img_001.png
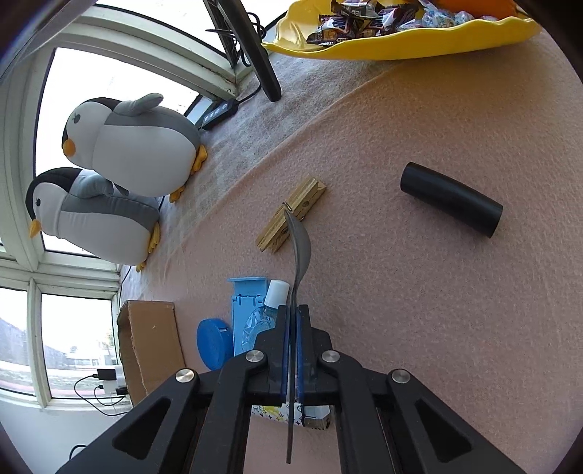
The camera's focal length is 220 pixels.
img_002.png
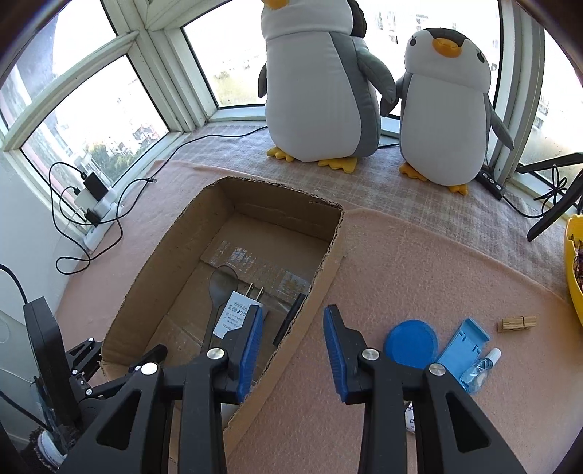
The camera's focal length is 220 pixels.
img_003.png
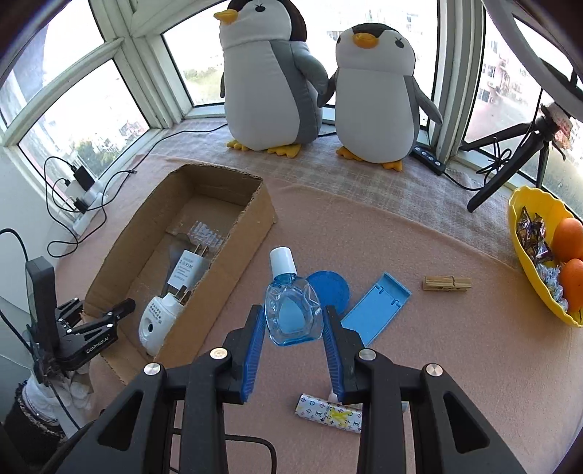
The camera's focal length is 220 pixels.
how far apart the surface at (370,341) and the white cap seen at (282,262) Roughly 0.127 m.
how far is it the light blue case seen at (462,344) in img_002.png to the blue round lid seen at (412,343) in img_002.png My estimate is 0.056 m.
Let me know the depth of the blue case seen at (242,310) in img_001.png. Close to 0.167 m.
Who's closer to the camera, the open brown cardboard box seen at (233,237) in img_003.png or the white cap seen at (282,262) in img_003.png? That would be the white cap.
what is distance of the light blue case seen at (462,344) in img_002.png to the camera Close to 0.150 m.
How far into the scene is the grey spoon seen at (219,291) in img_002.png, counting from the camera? Looks like 0.230 m.
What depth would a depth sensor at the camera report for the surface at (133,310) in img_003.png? Looks like 0.241 m.
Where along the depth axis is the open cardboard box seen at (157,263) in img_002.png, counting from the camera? It's 0.215 m away.
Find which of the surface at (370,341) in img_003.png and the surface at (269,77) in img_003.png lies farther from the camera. I'd go with the surface at (269,77) in img_003.png.
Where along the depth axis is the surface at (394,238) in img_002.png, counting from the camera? Approximately 0.227 m.
